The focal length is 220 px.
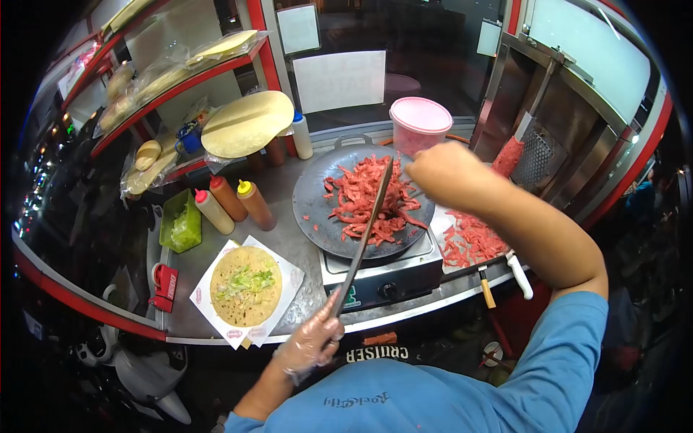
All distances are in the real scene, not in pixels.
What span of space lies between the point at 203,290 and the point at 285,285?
293 mm

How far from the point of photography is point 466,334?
1199 millimetres

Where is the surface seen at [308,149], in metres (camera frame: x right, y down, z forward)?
(-0.167, -0.275, 0.800)

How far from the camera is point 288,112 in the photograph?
494 mm

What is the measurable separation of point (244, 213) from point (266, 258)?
0.611ft

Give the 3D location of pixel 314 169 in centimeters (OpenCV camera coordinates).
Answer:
(-10.1, -13.9, 57.1)

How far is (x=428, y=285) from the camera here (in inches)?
19.91

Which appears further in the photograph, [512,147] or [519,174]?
[519,174]

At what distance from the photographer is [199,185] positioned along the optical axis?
1.04m

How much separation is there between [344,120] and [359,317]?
2.723ft

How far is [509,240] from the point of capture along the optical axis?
0.22m

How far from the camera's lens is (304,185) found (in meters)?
0.54

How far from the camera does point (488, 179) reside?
0.21m

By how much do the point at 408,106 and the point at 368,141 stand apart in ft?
0.72

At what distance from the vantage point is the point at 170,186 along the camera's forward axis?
989 millimetres

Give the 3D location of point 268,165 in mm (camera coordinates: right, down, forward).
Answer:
(-328, -222, 808)

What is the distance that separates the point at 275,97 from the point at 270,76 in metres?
0.12

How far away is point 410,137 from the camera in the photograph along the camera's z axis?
28.24 inches

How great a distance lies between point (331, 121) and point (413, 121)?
47.4 centimetres
